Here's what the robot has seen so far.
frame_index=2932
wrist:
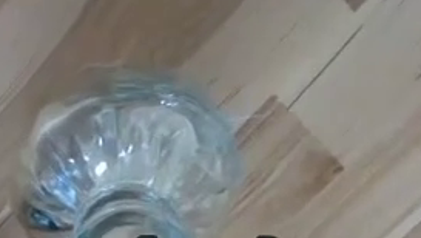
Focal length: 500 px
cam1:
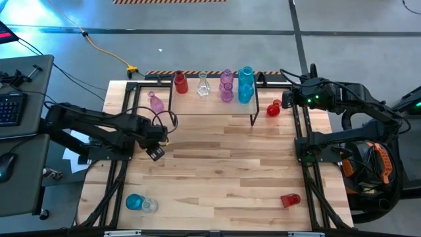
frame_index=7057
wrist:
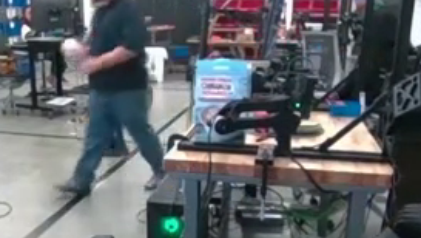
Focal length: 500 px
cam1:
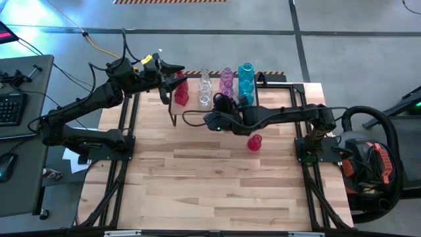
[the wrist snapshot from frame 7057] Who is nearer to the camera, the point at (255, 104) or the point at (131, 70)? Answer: the point at (255, 104)
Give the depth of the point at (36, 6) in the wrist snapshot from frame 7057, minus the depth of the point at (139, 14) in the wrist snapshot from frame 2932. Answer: 5662 mm
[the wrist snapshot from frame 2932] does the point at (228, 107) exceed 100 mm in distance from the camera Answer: yep
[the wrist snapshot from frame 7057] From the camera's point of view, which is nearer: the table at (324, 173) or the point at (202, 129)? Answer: the table at (324, 173)
